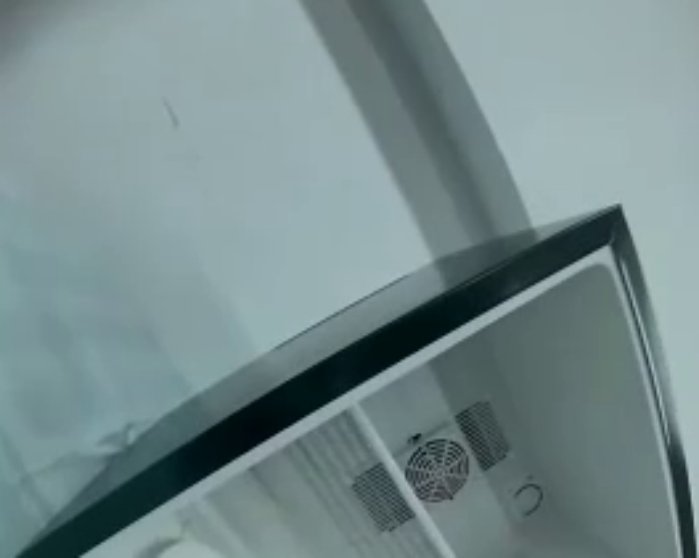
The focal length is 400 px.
Operator: Let me check the distance from the point at column 644, row 183 to the point at column 334, row 466. Report lengths in mm.
Robot: 952
Operator: Estimate the distance between the camera and the point at column 334, row 466. Report lengths in mm.
Robot: 416
Operator: distance camera the point at column 403, row 527
Report lengths in mm.
Robot: 422
